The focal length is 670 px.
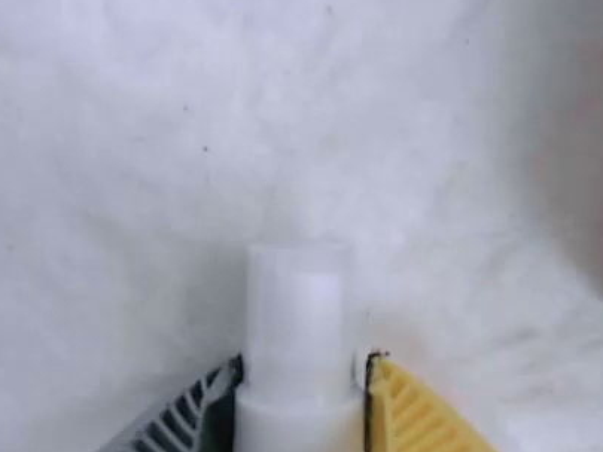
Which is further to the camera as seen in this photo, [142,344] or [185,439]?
[142,344]

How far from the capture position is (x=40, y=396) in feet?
0.398

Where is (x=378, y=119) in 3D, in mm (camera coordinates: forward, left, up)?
(127, -15, 20)

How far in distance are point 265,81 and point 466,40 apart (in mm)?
39

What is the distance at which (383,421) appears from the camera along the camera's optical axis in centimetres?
10.7

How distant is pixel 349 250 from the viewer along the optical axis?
127 millimetres

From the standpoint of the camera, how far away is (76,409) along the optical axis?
0.401 ft

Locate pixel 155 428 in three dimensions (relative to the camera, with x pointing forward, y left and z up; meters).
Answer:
(0.102, 0.022, -0.031)

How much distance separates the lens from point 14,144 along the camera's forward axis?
0.391ft

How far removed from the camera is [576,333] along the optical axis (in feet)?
0.439

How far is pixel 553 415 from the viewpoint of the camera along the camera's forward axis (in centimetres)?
13.4

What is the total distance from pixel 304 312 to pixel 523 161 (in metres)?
0.056

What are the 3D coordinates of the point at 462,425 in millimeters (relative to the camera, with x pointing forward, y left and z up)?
(101, -25, -31)

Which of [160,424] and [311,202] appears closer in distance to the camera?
[160,424]

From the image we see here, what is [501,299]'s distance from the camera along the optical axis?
131 millimetres

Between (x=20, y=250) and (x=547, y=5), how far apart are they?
0.107 m

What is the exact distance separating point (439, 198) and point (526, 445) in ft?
0.176

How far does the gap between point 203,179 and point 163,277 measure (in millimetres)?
19

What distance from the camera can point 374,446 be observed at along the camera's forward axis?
0.110 metres

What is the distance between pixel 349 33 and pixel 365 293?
0.158ft
